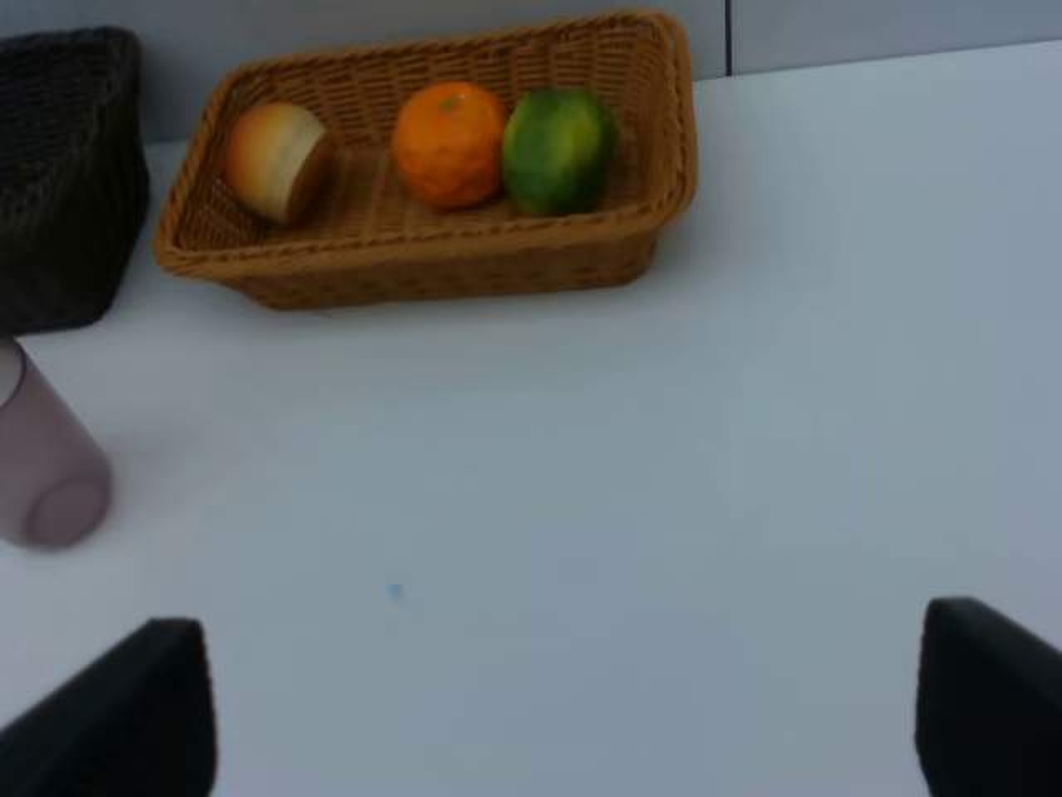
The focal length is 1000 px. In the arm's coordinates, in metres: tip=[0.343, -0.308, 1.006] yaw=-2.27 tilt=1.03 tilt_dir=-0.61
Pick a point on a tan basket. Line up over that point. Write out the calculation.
Tan basket: pixel (432, 266)
Spot straight below the gripper: below the image
Gap right in the image ≈ -0.096 m
Gap up in the image ≈ 0.340 m
Image right, in the arm's axes = (cos(yaw), sin(yaw)) = (cos(-2.27), sin(-2.27)) = (-0.644, -0.765)
Image up, in the arm's axes = (-sin(yaw), cos(yaw)) = (0.765, -0.644)
Move = gap right × image right + gap up × image up = -0.096 × (-0.644, -0.765) + 0.340 × (0.765, -0.644) = (0.322, -0.146) m
Target = tip + move = (0.343, -0.308) + (0.322, -0.146) = (0.665, -0.454) m
Distance to move = √(0.322² + (-0.146)²) = 0.354 m
Lined up before moving (within 0.02 m)? 0.354 ≥ 0.02, so no
